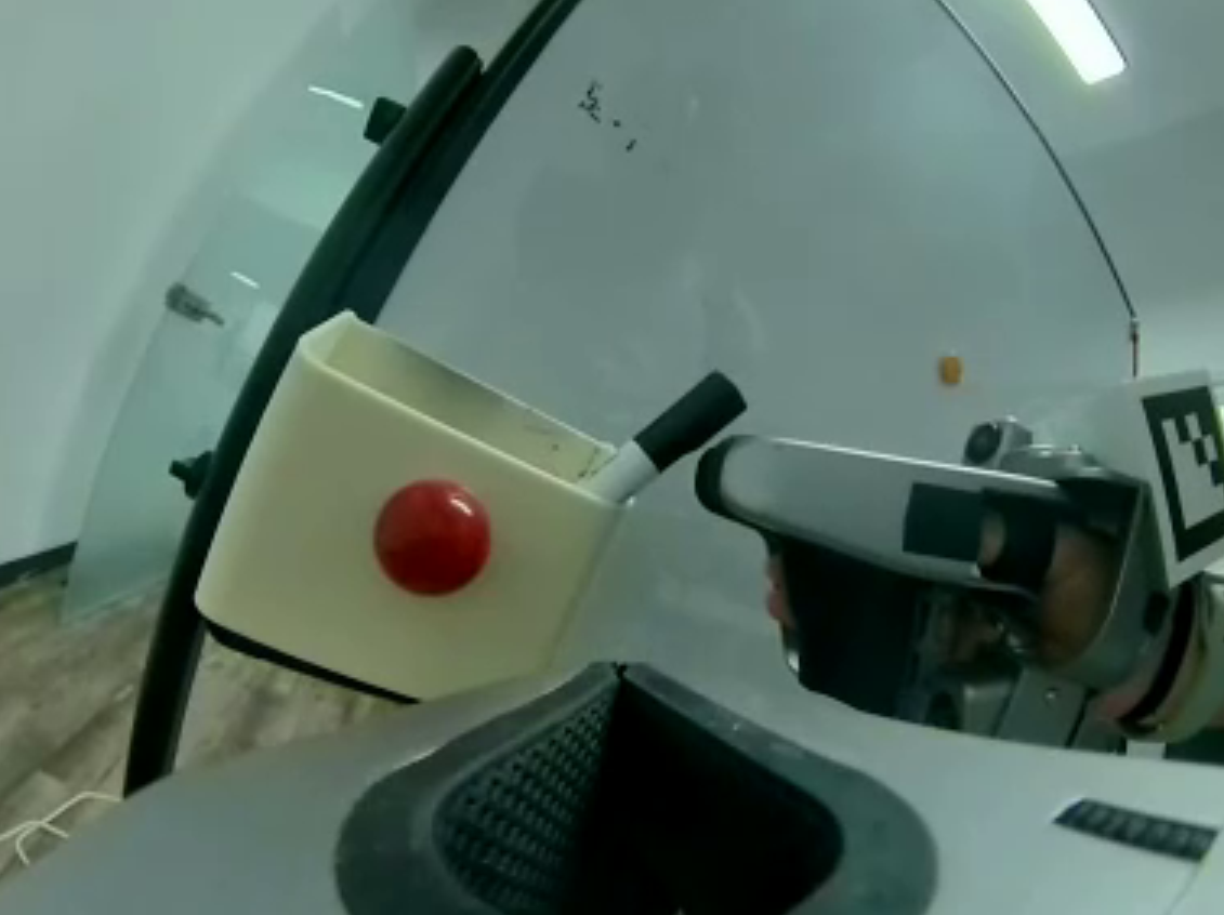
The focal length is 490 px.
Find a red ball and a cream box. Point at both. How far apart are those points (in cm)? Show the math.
Red ball: pixel (430, 533), depth ≈ 11.9 cm
Cream box: pixel (306, 501), depth ≈ 12.3 cm
Offset across the image ≈ 4.0 cm
Depth offset = 12.3 − 11.9 = 0.4 cm
Distance = √(offset across the image² + depth offset²) = √(4.0² + 0.4²) = 4.0 cm
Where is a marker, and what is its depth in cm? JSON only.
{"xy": [673, 423], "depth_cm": 17.0}
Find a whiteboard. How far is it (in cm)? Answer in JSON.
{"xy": [874, 154], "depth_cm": 37.9}
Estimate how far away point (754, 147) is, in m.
0.32
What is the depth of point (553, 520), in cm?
15.0
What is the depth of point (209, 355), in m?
1.23
